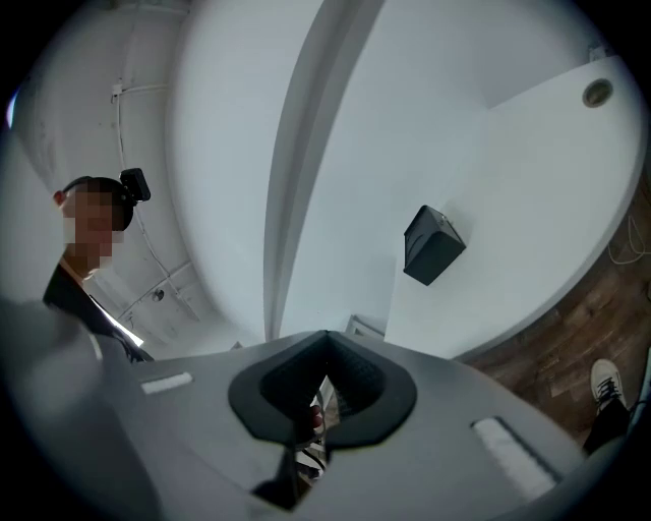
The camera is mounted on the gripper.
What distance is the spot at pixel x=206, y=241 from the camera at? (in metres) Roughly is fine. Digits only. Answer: 1.25
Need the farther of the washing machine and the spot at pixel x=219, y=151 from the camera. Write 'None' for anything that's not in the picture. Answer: None
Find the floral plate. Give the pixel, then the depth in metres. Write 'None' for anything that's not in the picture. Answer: None
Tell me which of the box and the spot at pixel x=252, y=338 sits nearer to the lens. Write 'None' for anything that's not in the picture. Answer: box
